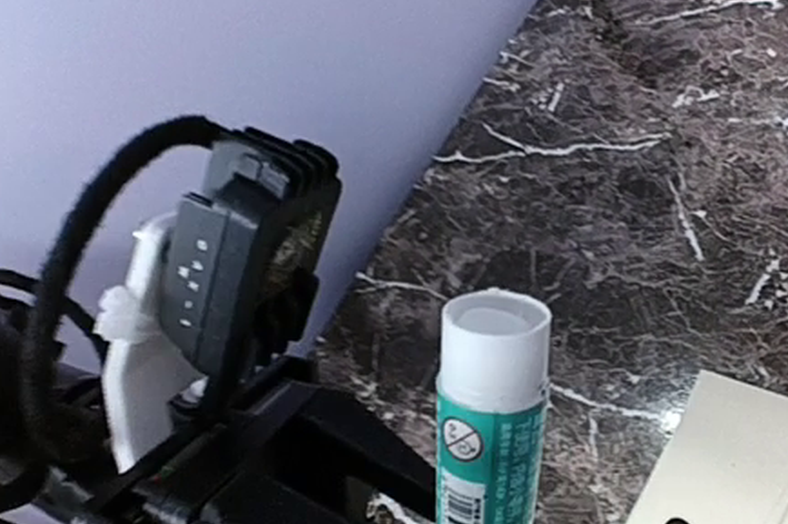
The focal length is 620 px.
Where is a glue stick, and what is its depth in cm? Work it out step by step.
Position in the image: (494, 330)
Edge pixels: (439, 440), (541, 447)
Size in pixels = sqrt((541 - 439)**2 + (447 - 440)**2) = 102 px
Physical size ~ 2.1 cm
Distance from the camera = focal length * physical size / size in pixels = 620 * 2.1 / 102 = 12.8 cm
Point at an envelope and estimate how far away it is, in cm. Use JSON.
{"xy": [761, 468], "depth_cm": 32.5}
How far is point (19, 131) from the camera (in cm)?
48.6
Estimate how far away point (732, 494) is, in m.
0.329
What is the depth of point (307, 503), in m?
0.140
